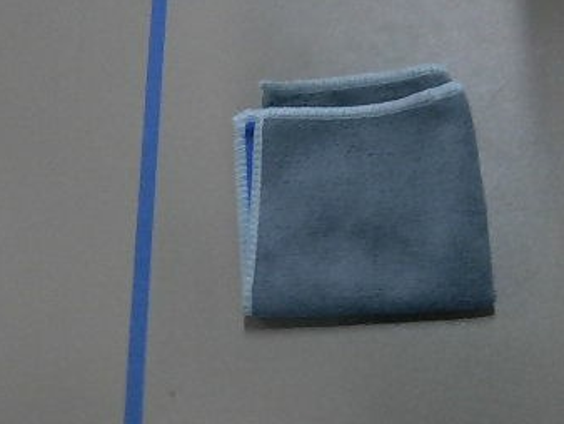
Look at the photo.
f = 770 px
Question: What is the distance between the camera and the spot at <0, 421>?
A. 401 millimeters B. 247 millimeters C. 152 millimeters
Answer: A. 401 millimeters

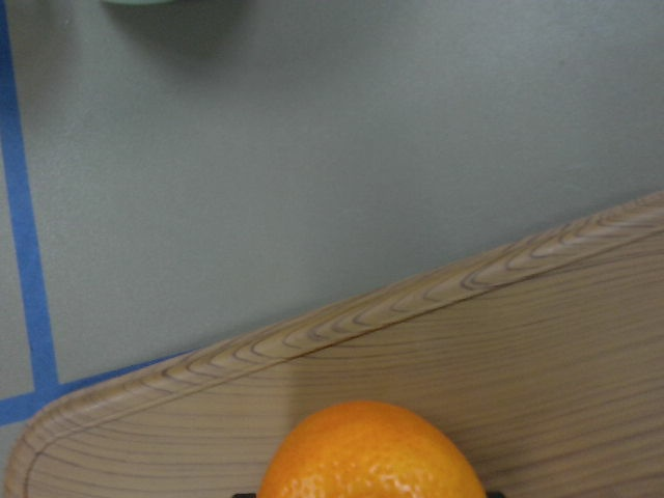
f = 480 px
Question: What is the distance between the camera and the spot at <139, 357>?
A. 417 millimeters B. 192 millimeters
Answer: B. 192 millimeters

